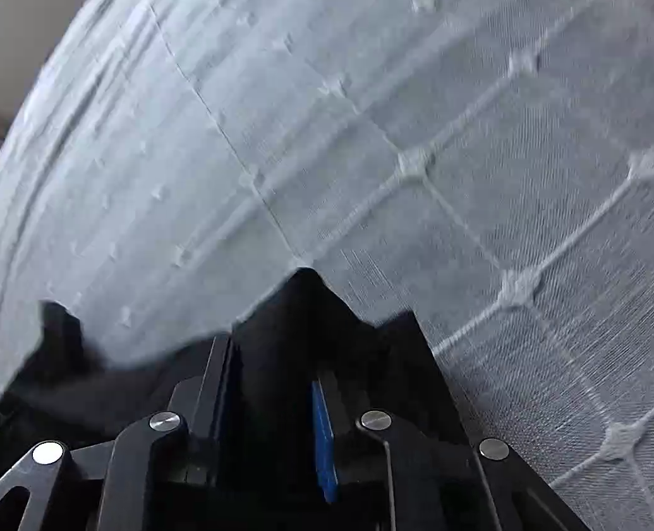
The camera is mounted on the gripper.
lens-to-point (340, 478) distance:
2.7 in.
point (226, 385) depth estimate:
3.8 in.
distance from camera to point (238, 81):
8.8 in.
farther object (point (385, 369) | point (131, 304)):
Point (131, 304).
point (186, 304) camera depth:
8.0 in.
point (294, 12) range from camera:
8.4 in.
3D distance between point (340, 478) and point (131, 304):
8.4 in.
